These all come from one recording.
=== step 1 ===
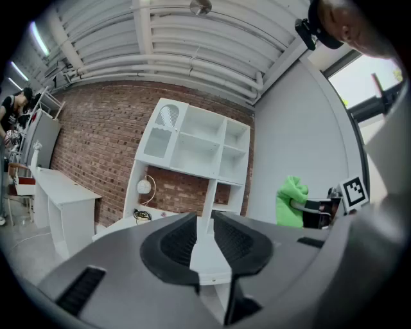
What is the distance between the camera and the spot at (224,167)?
1131 mm

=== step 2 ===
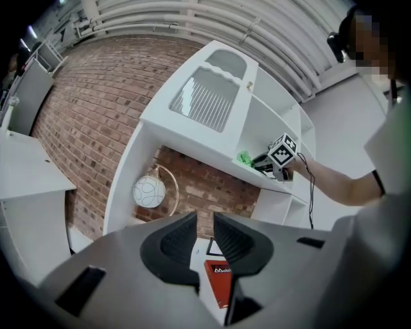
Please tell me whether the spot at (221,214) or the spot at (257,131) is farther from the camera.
the spot at (257,131)

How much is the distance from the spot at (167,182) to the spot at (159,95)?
446 mm

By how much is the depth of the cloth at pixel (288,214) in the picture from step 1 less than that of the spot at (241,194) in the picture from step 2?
468 mm

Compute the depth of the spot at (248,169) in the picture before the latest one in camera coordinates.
1273 mm

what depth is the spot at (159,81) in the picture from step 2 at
560 mm

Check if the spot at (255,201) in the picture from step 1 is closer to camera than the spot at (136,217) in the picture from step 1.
no

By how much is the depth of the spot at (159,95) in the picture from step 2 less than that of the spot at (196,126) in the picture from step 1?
863 mm

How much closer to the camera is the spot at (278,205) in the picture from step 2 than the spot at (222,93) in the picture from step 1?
935 mm

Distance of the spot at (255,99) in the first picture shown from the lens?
1213 mm

